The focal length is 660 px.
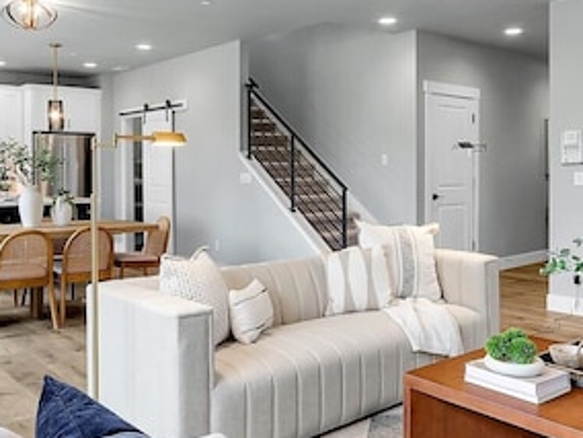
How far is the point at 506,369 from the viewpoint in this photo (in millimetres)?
2347

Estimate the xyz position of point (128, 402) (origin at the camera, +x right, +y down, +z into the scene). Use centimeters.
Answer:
(-72, 80, 296)

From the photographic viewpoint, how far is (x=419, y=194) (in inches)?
275

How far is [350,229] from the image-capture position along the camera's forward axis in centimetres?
744

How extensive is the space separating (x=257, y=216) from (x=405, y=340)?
12.9ft

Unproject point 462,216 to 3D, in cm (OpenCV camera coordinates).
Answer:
(197, -3, 759)

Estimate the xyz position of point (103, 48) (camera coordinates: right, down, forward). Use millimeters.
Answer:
(-2209, -2008, 7601)

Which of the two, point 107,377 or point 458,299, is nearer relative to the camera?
point 107,377

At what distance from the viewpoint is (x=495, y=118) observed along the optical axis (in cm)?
798

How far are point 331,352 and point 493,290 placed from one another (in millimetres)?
1217

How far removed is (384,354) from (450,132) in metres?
4.57

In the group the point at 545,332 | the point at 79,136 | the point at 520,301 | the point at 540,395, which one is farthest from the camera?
the point at 79,136

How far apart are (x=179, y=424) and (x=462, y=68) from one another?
235 inches

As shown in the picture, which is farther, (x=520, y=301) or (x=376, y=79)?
(x=376, y=79)

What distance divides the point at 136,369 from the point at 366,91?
5.28 meters

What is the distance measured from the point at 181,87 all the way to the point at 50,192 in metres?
2.86

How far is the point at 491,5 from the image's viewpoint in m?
5.70

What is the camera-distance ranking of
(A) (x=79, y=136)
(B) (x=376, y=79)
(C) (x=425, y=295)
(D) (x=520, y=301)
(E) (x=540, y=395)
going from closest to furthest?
1. (E) (x=540, y=395)
2. (C) (x=425, y=295)
3. (D) (x=520, y=301)
4. (B) (x=376, y=79)
5. (A) (x=79, y=136)

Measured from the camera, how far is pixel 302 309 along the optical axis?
3563mm

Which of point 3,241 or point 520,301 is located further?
point 520,301

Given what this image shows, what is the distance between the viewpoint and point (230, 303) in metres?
3.14

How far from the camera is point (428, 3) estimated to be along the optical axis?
5.61 m

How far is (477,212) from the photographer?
25.5ft
